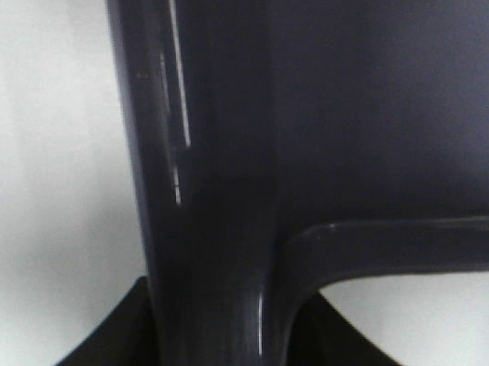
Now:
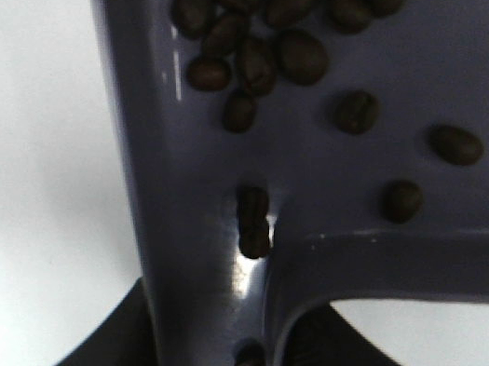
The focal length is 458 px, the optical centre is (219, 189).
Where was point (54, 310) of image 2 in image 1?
[78, 284]
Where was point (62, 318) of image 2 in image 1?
[85, 294]
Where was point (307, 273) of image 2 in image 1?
moved
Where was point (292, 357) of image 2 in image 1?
on the gripper
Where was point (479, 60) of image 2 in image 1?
out of view
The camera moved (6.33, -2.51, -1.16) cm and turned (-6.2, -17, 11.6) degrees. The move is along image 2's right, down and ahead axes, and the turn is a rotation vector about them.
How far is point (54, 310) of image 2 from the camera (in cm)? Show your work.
Same point in image 1: (78, 284)
Lens distortion: small
With the camera's turn undone = (78, 284) rotated by (6.2, 17, -11.6) degrees = (234, 242)
Shift in x = 234 − 54 = 180 px
Pixels from centre = 234 − 219 = 15 px
Depth = (focal length × move right − pixels from centre × move ahead) / shift = (458 × 6.33 − 15 × (-1.16)) / 180 = (2899.14 − (-17.4)) / 180 = 2916.54 / 180 = 16.2 cm
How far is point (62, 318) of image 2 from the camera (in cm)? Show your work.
Same point in image 1: (85, 294)
Lens distortion: small
With the camera's turn undone = (85, 294) rotated by (6.2, 17, -11.6) degrees = (242, 250)
Shift in x = 242 − 62 = 180 px
Pixels from centre = 242 − 219 = 23 px
Depth = (focal length × move right − pixels from centre × move ahead) / shift = (458 × 6.33 − 23 × (-1.16)) / 180 = (2899.14 − (-26.68)) / 180 = 2925.82 / 180 = 16.3 cm
